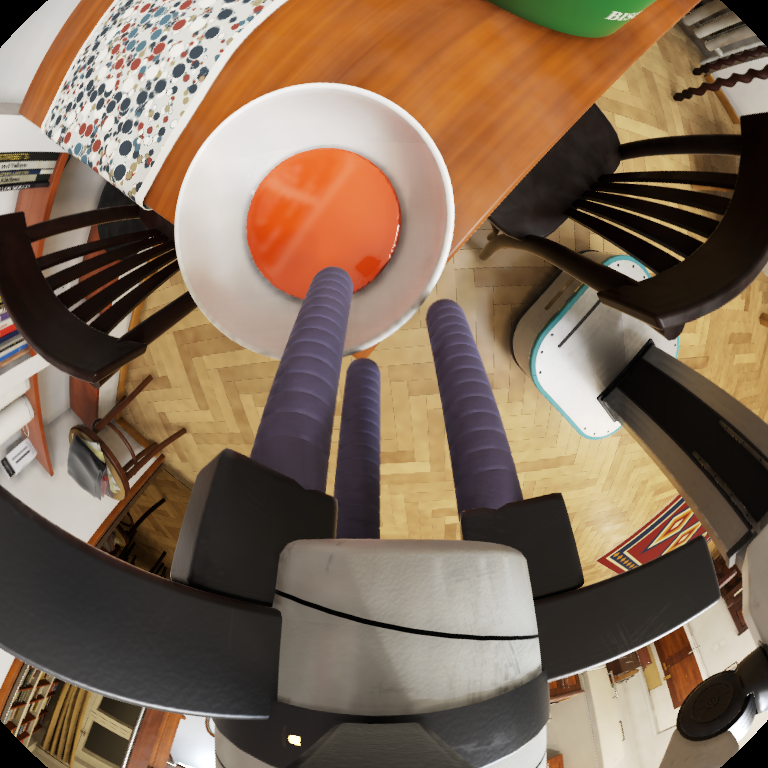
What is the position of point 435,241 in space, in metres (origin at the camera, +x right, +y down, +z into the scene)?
(0.026, -0.071, 0.141)

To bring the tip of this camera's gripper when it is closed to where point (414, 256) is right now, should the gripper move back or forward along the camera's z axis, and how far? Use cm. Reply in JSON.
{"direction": "forward", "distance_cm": 2.3}

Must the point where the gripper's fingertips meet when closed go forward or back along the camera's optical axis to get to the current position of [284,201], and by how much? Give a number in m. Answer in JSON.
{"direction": "forward", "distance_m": 0.022}

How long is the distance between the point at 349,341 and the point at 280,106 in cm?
13.9

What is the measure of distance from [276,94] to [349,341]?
0.462 feet

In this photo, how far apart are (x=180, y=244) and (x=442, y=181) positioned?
5.60 inches

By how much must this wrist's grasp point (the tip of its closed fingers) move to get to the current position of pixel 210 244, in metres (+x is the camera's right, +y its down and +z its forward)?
(-0.105, -0.056, 0.017)

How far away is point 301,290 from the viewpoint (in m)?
0.18

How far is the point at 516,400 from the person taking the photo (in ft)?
3.57

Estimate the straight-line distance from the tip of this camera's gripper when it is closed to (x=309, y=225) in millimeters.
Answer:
84

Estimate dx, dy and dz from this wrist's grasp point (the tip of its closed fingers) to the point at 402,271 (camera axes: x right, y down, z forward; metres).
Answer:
(0.012, -0.035, 0.030)

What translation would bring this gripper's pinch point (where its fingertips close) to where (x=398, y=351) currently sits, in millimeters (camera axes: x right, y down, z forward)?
(51, -80, 900)

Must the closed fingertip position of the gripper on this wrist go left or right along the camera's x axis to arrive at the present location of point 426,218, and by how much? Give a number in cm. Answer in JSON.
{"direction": "right", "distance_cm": 2.4}

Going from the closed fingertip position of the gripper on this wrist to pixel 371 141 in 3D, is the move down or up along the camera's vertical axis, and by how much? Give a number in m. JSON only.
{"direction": "up", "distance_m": 0.107}

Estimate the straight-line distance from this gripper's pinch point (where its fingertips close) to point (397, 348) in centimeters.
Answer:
90.1

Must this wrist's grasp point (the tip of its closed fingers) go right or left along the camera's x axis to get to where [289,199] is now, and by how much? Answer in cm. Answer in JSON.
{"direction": "left", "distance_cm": 5.6}

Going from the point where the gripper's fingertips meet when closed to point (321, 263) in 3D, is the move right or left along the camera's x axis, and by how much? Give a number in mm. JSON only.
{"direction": "left", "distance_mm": 37}

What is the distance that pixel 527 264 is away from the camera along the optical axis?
87.2 cm

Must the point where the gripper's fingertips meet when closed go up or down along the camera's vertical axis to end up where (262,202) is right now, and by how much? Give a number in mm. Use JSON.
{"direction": "up", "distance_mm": 84}

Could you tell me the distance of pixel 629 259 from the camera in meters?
0.60
